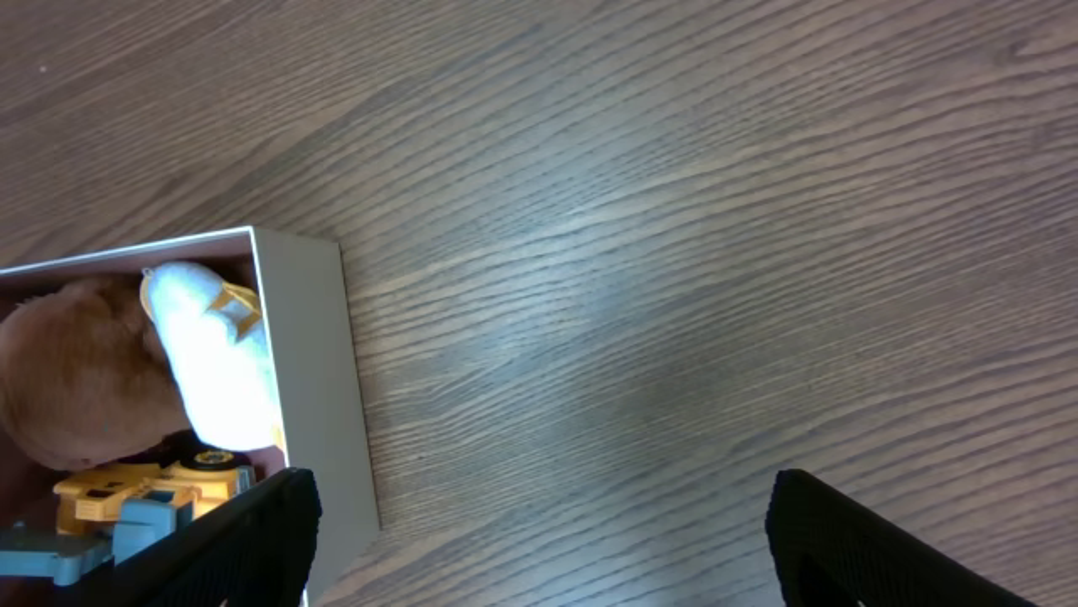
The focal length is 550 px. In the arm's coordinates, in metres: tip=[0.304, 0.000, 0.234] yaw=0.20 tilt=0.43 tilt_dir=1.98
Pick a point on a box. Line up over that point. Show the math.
Box: pixel (290, 263)
Spot straight below the gripper: (574, 355)
Offset right in the picture ≈ -0.151 m
Offset up in the picture ≈ 0.052 m
Picture right, in the arm's axes = (cos(yaw), sin(yaw)) = (cos(0.20), sin(0.20)) = (0.980, 0.199)
Picture up, in the arm's axes = (-sin(yaw), cos(yaw)) = (-0.199, 0.980)
Move = offset right * picture right + offset up * picture up = -0.151 * (0.980, 0.199) + 0.052 * (-0.199, 0.980) = (-0.158, 0.021) m
Goal = tip + move = (0.304, 0.000) + (-0.158, 0.021) = (0.146, 0.021) m
Distance to move = sqrt((-0.158)^2 + 0.021^2) = 0.159 m
Lined up already (within 0.02 m)? 0.159 >= 0.02, so no
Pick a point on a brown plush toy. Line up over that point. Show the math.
Brown plush toy: pixel (91, 405)
Spot straight below the gripper: (574, 355)
Offset right in the picture ≈ -0.260 m
Offset up in the picture ≈ -0.026 m
Picture right, in the arm's axes = (cos(yaw), sin(yaw)) = (cos(0.20), sin(0.20)) = (0.980, 0.199)
Picture up, in the arm's axes = (-sin(yaw), cos(yaw)) = (-0.199, 0.980)
Move = offset right * picture right + offset up * picture up = -0.260 * (0.980, 0.199) + (-0.026) * (-0.199, 0.980) = (-0.250, -0.077) m
Goal = tip + move = (0.304, 0.000) + (-0.250, -0.077) = (0.054, -0.077) m
Distance to move = sqrt((-0.250)^2 + (-0.077)^2) = 0.262 m
Lined up already (within 0.02 m)? 0.262 >= 0.02, so no
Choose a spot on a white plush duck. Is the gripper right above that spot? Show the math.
White plush duck: pixel (204, 311)
Spot straight below the gripper: (574, 355)
Offset right in the picture ≈ -0.202 m
Offset up in the picture ≈ 0.027 m
Picture right, in the arm's axes = (cos(yaw), sin(yaw)) = (cos(0.20), sin(0.20)) = (0.980, 0.199)
Picture up, in the arm's axes = (-sin(yaw), cos(yaw)) = (-0.199, 0.980)
Move = offset right * picture right + offset up * picture up = -0.202 * (0.980, 0.199) + 0.027 * (-0.199, 0.980) = (-0.203, -0.014) m
Goal = tip + move = (0.304, 0.000) + (-0.203, -0.014) = (0.101, -0.014) m
Distance to move = sqrt((-0.203)^2 + (-0.014)^2) = 0.203 m
Lined up (within 0.02 m)? 0.203 >= 0.02, so no
